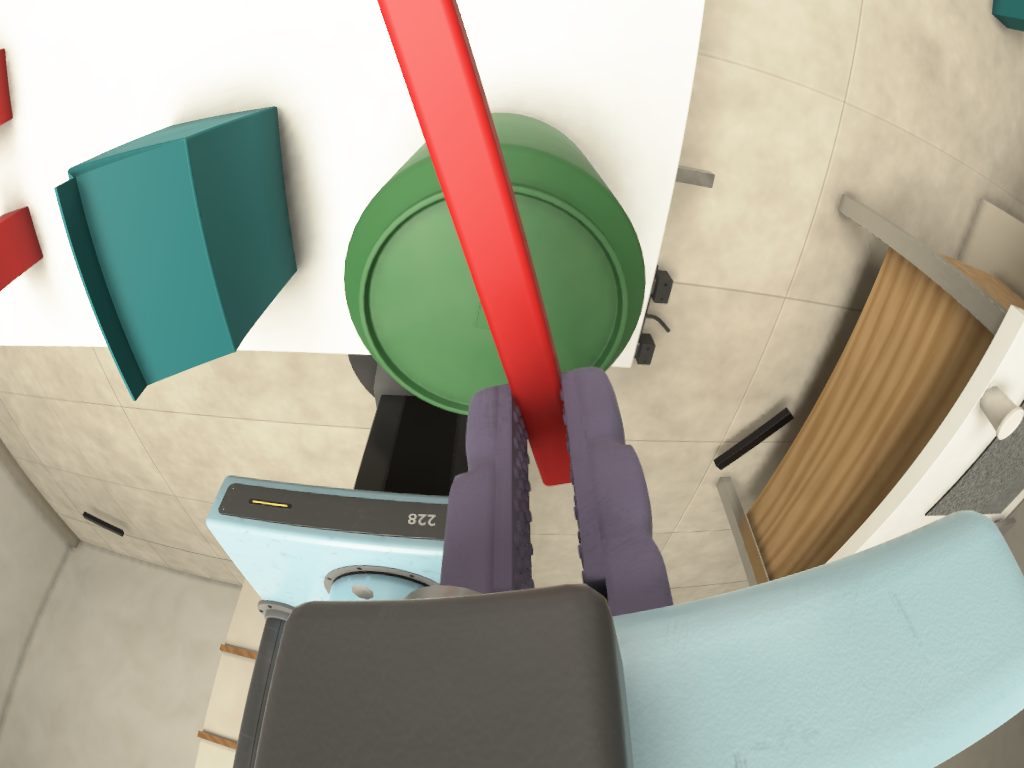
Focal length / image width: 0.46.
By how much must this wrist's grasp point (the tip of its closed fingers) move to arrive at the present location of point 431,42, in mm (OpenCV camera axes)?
(-16, -61, -57)

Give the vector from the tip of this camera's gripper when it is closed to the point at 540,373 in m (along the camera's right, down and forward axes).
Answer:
(0.004, -0.008, -0.014)

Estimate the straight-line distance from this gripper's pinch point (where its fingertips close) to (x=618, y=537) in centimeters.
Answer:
5.1

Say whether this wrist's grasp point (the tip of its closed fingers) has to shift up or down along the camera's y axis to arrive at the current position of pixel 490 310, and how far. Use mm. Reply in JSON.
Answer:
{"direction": "up", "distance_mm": 20}

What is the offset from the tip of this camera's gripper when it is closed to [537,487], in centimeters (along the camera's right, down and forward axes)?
(9.3, 38.2, 159.9)

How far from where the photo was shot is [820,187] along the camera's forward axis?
3.203 feet

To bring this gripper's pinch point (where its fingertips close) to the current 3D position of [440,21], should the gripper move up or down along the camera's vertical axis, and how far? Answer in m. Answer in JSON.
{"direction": "up", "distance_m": 0.064}

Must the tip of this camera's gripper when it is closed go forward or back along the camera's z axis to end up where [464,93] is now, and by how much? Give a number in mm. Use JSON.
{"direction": "back", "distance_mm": 52}

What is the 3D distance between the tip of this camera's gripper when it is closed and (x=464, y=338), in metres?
0.087

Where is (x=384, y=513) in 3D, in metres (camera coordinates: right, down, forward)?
(-0.139, 0.141, 0.482)

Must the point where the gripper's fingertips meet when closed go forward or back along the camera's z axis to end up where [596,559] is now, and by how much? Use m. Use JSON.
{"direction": "back", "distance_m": 0.046}

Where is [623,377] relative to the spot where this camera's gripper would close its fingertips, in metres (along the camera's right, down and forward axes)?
(0.335, -0.025, 1.267)

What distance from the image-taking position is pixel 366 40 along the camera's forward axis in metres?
0.228

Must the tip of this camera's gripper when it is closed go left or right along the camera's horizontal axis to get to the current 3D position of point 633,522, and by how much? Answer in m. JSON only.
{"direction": "right", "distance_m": 0.018}

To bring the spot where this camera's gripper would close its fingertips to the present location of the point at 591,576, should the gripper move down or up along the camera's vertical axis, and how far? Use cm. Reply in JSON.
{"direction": "down", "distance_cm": 2.6}

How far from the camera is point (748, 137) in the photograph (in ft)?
3.007

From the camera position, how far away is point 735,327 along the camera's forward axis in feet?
4.155

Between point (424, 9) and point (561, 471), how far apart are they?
113 millimetres
